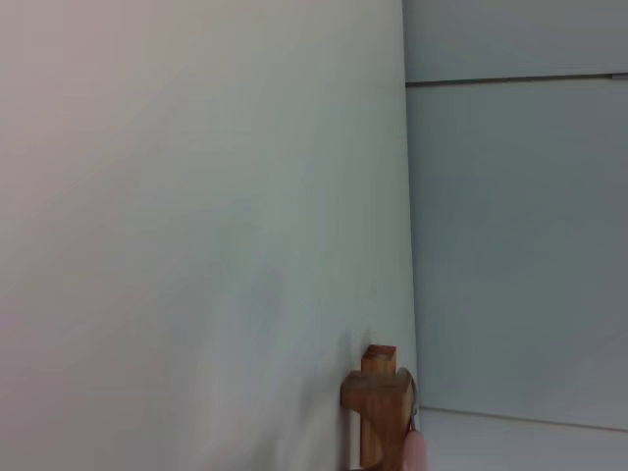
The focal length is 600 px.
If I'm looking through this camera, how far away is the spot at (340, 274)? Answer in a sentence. The camera depth at the spot at (340, 274) is 27.7 cm.
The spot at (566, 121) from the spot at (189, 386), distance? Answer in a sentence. The spot at (566, 121) and the spot at (189, 386) are 43.9 cm apart.
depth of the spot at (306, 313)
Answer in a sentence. Relative to the camera, the spot at (306, 313) sits at a depth of 22.4 cm.
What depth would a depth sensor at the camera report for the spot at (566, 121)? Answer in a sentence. The range from the camera to the spot at (566, 121) is 48.3 cm.
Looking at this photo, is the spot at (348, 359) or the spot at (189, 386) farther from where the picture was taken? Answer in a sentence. Depth comparison of the spot at (348, 359) and the spot at (189, 386): the farther is the spot at (348, 359).
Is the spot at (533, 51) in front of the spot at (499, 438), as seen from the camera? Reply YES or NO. YES.
